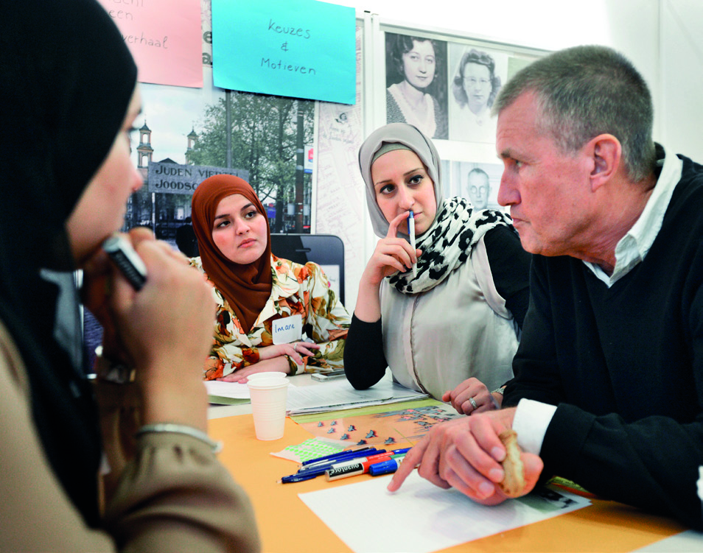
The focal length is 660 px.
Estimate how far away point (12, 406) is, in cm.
44.0
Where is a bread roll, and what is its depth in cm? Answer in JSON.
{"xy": [511, 465], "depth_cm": 66.3}
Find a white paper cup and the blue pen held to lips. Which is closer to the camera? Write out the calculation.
White paper cup: pixel (268, 406), depth ~ 89.8 cm
Blue pen held to lips: pixel (412, 238), depth ~ 130.2 cm
Comparison: 89.8 < 130.2
Closer: white paper cup
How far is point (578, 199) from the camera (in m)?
0.857
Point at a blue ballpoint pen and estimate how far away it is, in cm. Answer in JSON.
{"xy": [339, 460], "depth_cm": 79.7}
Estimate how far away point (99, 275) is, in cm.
53.7
